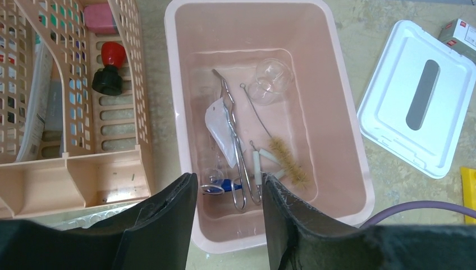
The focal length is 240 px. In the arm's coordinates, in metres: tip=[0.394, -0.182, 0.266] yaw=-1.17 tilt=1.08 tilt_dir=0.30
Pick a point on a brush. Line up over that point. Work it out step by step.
Brush: at (278, 146)
Where the gripper would land: (208, 188)
Error right in the picture ~ 0.110 m
Error up in the picture ~ 0.066 m
Picture right, in the arm's axes = (cos(yaw), sin(yaw)) = (cos(-1.17), sin(-1.17)) = (0.390, -0.921)
Picture up, in the arm's axes = (-sin(yaw), cos(yaw)) = (0.921, 0.390)
Move = error right * picture right + error up * picture up = 0.110 * (0.390, -0.921) + 0.066 * (0.921, 0.390) = (0.104, -0.076) m
Target = tip + move = (0.394, -0.182) + (0.104, -0.076) = (0.498, -0.258) m
Distance to move = sqrt(0.104**2 + (-0.076)**2) = 0.129 m
Lined up before moving (within 0.02 m)? 0.129 >= 0.02, so no
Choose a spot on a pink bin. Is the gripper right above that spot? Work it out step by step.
Pink bin: at (225, 34)
Where the gripper would land: (208, 188)
Error right in the picture ~ 0.013 m
Error up in the picture ~ 0.216 m
Picture right, in the arm's axes = (cos(yaw), sin(yaw)) = (cos(-1.17), sin(-1.17)) = (0.390, -0.921)
Picture up, in the arm's axes = (-sin(yaw), cos(yaw)) = (0.921, 0.390)
Move = error right * picture right + error up * picture up = 0.013 * (0.390, -0.921) + 0.216 * (0.921, 0.390) = (0.204, 0.072) m
Target = tip + move = (0.394, -0.182) + (0.204, 0.072) = (0.598, -0.110) m
Distance to move = sqrt(0.204**2 + 0.072**2) = 0.216 m
Lined up (within 0.02 m)? 0.216 >= 0.02, so no
